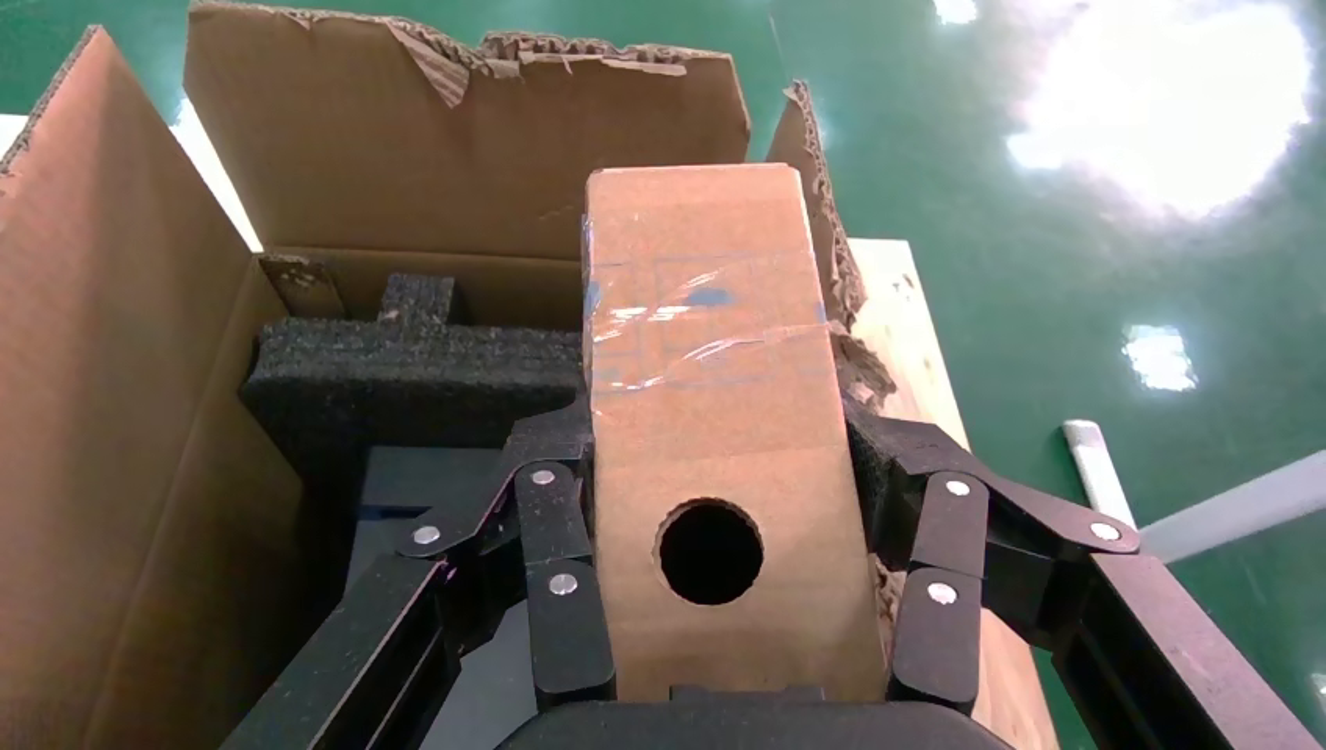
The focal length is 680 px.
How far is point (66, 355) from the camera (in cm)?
25.3
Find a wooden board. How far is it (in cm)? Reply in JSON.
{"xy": [909, 328], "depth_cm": 133.2}
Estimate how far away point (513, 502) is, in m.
0.11
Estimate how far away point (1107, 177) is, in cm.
176.2
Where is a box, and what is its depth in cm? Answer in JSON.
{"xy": [670, 313], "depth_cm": 13.8}
